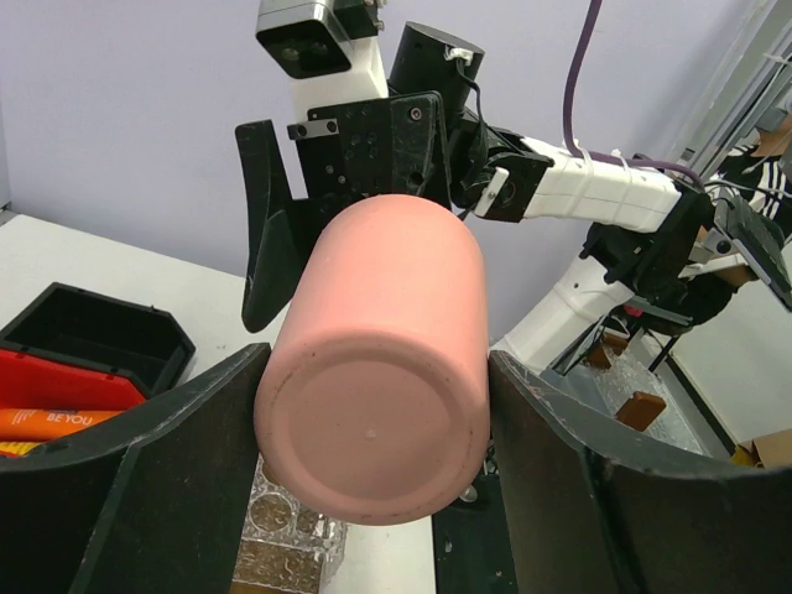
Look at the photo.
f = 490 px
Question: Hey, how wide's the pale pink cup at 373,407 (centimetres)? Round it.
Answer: around 6 centimetres

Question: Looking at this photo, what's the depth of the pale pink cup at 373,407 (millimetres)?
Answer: around 122 millimetres

